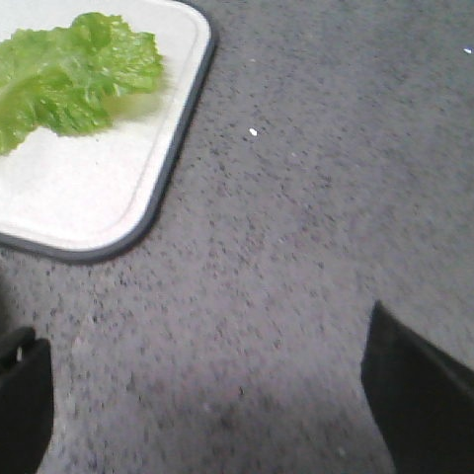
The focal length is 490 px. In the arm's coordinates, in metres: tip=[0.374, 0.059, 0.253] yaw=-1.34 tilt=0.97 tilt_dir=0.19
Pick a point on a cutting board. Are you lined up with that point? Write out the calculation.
Cutting board: pixel (65, 197)
Going straight down, the gripper lands at: (193, 461)
Error right in the image: about -0.076 m
Error up in the image: about 0.142 m
Image right, in the arm's axes = (cos(yaw), sin(yaw)) = (cos(-1.34), sin(-1.34)) = (0.229, -0.973)
Image up, in the arm's axes = (-sin(yaw), cos(yaw)) = (0.973, 0.229)
Move = error right * image right + error up * image up = -0.076 * (0.229, -0.973) + 0.142 * (0.973, 0.229) = (0.121, 0.106) m
Goal = tip + move = (0.374, 0.059) + (0.121, 0.106) = (0.495, 0.165) m
Distance to move = sqrt(0.121^2 + 0.106^2) = 0.161 m
Lined up (within 0.02 m)? 0.161 >= 0.02, so no
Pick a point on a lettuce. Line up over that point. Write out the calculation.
Lettuce: pixel (45, 78)
Going straight down, the gripper lands at: (193, 461)
Error right in the image: about -0.095 m
Error up in the image: about 0.223 m
Image right, in the arm's axes = (cos(yaw), sin(yaw)) = (cos(-1.34), sin(-1.34)) = (0.229, -0.973)
Image up, in the arm's axes = (-sin(yaw), cos(yaw)) = (0.973, 0.229)
Move = error right * image right + error up * image up = -0.095 * (0.229, -0.973) + 0.223 * (0.973, 0.229) = (0.195, 0.144) m
Goal = tip + move = (0.374, 0.059) + (0.195, 0.144) = (0.569, 0.203) m
Distance to move = sqrt(0.195^2 + 0.144^2) = 0.242 m
Lined up before moving (within 0.02 m)? 0.242 >= 0.02, so no
